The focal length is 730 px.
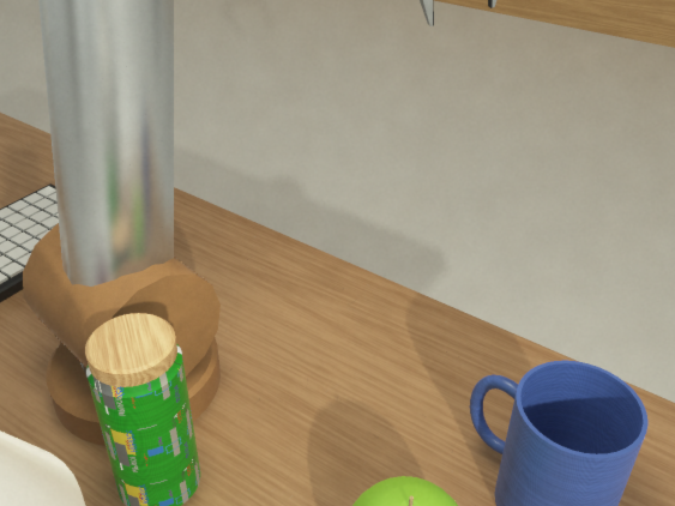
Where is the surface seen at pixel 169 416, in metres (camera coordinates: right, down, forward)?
(-0.109, 0.107, 0.481)

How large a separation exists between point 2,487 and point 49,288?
33.0 centimetres

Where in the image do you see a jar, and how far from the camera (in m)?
(144, 411), 0.465 m

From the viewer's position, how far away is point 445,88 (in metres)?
2.751

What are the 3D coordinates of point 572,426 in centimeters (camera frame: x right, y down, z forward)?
(17.5, 12.9, 54.7)

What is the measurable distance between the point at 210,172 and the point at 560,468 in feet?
6.182

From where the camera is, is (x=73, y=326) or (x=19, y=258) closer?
(x=73, y=326)

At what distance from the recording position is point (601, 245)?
1943 mm

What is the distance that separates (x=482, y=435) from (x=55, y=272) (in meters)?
0.343

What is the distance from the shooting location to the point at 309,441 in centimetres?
58.8

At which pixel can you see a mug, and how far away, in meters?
(552, 471), 0.467 meters

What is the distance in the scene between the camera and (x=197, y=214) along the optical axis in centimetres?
85.2

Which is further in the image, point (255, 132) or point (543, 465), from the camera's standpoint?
point (255, 132)

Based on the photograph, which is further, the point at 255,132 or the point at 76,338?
the point at 255,132

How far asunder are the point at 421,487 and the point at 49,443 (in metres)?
0.305

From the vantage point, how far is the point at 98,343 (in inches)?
18.31

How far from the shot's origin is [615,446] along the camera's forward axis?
520mm

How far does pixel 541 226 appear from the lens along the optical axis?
2013mm

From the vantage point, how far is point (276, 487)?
1.816ft
